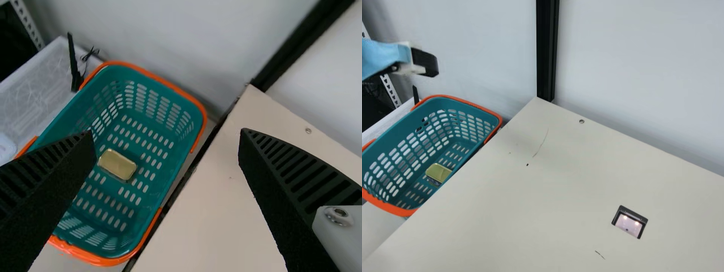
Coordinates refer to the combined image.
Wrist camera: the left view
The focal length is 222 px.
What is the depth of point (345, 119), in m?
0.506
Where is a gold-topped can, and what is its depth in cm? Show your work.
Pixel: (117, 165)
Opposite edges: (102, 155), (132, 174)
Size in the image = √((132 − 102)² + (174 − 155)²) = 36 px
Actual size ≈ 9.4 cm
Depth = focal length × actual size ÷ size in the image = 222 × 9.4 ÷ 36 = 58.0 cm
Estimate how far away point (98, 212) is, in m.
0.548
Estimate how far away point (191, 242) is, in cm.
37.1
